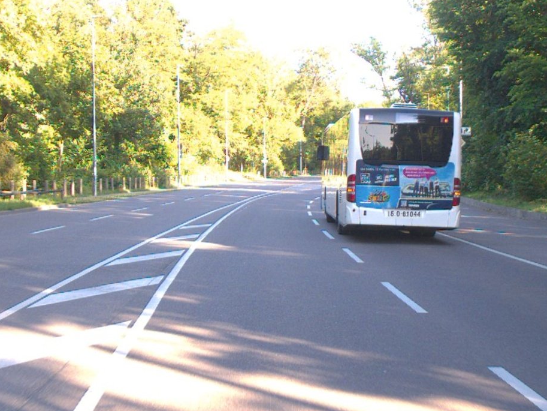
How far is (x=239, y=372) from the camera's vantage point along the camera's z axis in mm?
7806

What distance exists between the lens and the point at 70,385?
23.3 feet

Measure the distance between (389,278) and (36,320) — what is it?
6.33 m

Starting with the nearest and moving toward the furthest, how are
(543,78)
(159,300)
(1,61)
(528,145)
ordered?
1. (159,300)
2. (1,61)
3. (528,145)
4. (543,78)

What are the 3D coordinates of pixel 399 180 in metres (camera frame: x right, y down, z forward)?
(2.70, -0.51, 20.74)

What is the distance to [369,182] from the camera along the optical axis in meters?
20.7

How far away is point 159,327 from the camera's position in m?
9.91

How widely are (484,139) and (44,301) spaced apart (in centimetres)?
4093

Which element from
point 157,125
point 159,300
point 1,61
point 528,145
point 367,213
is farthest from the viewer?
point 157,125

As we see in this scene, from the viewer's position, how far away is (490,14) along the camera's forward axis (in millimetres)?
46263

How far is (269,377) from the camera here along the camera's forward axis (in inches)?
301

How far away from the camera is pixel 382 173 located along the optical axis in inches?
815

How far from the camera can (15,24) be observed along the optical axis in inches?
1388

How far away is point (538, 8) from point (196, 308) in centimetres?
3634

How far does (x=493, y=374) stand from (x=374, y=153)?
1316 centimetres

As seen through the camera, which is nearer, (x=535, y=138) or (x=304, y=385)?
(x=304, y=385)

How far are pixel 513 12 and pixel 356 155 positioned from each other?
2504 centimetres

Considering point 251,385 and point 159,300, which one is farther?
point 159,300

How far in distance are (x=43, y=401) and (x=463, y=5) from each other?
43.5 meters

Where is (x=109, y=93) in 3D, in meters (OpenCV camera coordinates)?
(-10.02, -6.47, 58.63)

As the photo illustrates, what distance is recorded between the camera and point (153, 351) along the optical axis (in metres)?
8.55

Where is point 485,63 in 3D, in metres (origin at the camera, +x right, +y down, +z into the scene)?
(10.19, -6.49, 46.44)

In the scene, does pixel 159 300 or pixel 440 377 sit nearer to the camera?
pixel 440 377
